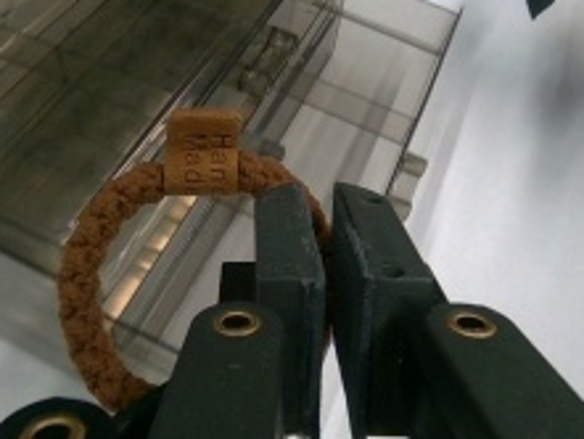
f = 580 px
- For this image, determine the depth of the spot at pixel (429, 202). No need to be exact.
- 302 mm
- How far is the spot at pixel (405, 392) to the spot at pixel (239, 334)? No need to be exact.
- 27 mm
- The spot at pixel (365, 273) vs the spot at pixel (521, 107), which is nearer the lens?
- the spot at pixel (365, 273)
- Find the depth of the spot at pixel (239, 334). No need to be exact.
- 69 mm
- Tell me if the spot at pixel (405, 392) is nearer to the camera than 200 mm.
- yes
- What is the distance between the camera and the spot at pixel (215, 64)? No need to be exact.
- 191 mm
